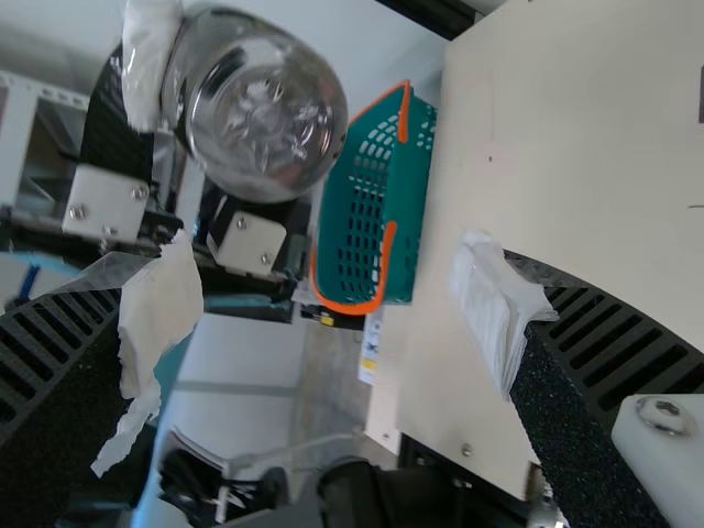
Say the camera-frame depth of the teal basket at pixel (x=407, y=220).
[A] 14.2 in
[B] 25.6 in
B
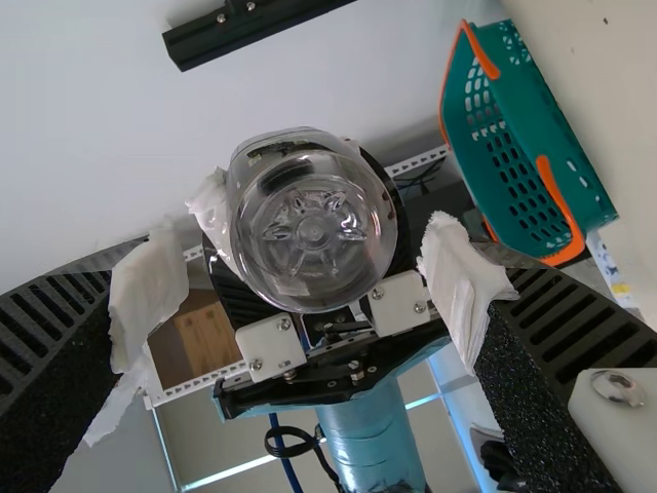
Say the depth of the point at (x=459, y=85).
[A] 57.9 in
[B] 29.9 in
B
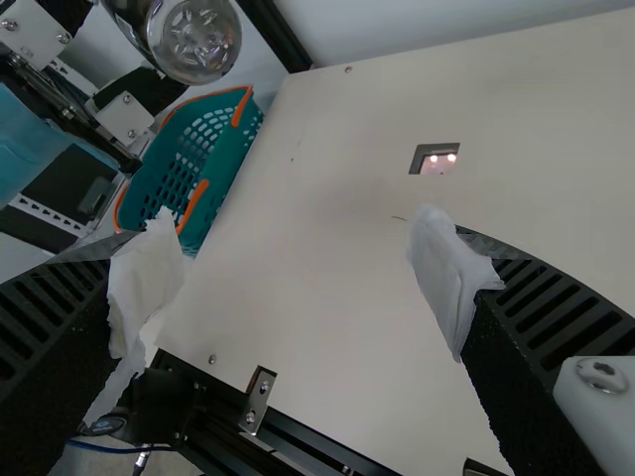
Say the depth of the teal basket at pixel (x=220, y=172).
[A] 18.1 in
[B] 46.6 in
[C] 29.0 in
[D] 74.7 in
C
